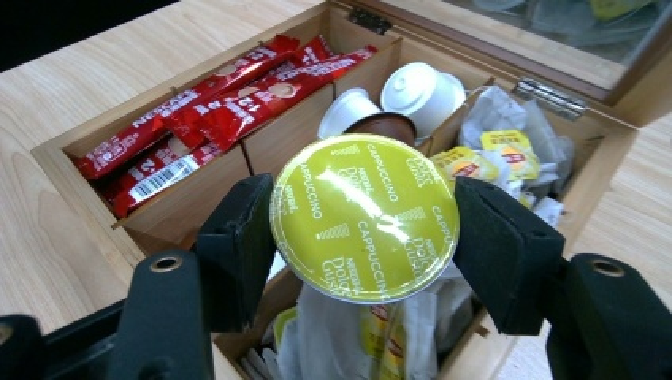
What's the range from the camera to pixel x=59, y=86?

13.1 inches

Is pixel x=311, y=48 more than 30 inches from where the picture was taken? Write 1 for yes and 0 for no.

0

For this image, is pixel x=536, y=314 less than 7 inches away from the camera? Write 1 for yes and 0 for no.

1

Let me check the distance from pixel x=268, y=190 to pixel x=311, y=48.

8.2 inches

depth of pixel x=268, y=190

3.6 inches

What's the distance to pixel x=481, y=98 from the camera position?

8.0 inches

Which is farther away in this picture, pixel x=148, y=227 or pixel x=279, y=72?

pixel x=279, y=72

